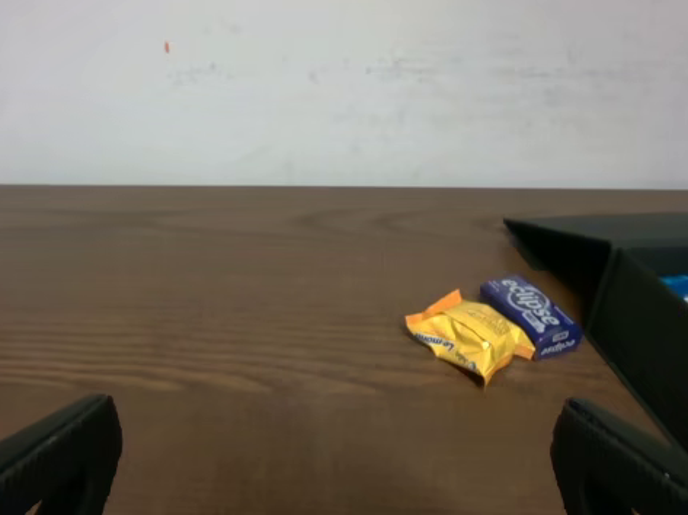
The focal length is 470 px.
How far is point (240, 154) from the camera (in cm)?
61.7
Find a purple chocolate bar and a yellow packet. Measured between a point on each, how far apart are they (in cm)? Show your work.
Purple chocolate bar: pixel (514, 297), depth ≈ 36.9 cm
Yellow packet: pixel (472, 338), depth ≈ 32.8 cm
Offset across the image ≈ 5.2 cm
Depth offset = 36.9 - 32.8 = 4.1 cm
Total distance = √(offset across the image² + depth offset²) = √(5.2² + 4.1²) = 6.6 cm
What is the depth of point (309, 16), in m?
0.53
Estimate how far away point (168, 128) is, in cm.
60.3
